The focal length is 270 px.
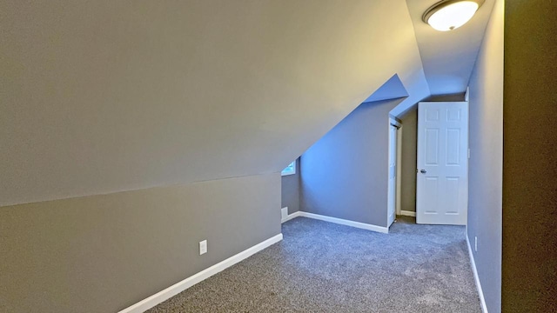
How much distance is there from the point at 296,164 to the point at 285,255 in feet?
6.46

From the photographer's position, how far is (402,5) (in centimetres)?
169

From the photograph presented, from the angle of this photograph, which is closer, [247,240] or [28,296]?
[28,296]

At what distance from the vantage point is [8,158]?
4.02 feet

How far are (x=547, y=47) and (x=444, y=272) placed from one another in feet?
8.58

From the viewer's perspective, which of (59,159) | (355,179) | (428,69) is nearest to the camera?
(59,159)

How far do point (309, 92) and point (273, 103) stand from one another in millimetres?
325

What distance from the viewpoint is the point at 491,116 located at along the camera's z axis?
185cm

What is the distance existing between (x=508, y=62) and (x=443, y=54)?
1.44m

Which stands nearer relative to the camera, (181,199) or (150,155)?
(150,155)

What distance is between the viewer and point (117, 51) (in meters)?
1.09

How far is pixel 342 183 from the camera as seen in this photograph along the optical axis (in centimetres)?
429

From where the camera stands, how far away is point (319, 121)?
2764 millimetres

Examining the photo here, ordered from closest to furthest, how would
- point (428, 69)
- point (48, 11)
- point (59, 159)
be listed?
point (48, 11) → point (59, 159) → point (428, 69)

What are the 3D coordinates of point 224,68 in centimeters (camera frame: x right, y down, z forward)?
(-29, -48, 146)

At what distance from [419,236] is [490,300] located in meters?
1.98

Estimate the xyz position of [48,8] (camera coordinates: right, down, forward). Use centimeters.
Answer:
(-72, -46, 84)

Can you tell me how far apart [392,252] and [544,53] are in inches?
114

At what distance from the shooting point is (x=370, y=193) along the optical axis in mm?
4016

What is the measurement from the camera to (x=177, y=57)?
4.12ft

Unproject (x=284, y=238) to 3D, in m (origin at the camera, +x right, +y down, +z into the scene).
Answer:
(0.08, 1.11, 3.64)

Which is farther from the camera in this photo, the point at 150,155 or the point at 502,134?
the point at 150,155

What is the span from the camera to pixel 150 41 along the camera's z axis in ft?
3.69
